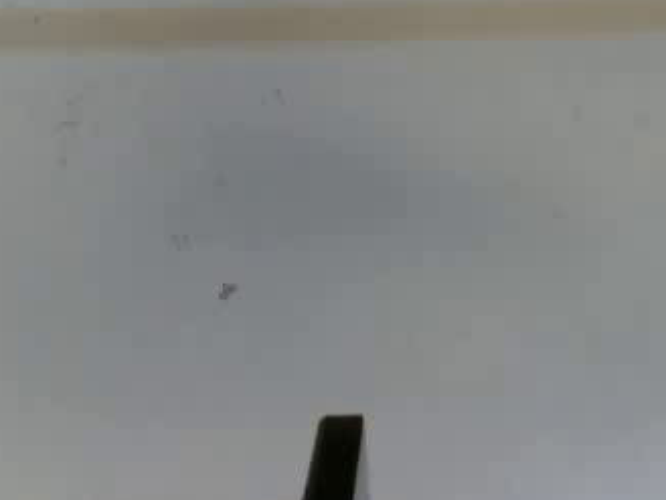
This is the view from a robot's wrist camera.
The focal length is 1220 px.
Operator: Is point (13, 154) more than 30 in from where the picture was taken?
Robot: nope
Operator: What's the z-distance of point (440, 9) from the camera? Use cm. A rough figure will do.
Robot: about 48 cm
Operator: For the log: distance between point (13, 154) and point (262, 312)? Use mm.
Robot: about 119 mm
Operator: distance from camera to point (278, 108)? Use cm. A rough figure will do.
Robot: about 47 cm
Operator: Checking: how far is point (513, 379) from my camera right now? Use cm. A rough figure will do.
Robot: about 42 cm
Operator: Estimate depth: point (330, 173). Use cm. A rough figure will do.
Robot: about 46 cm
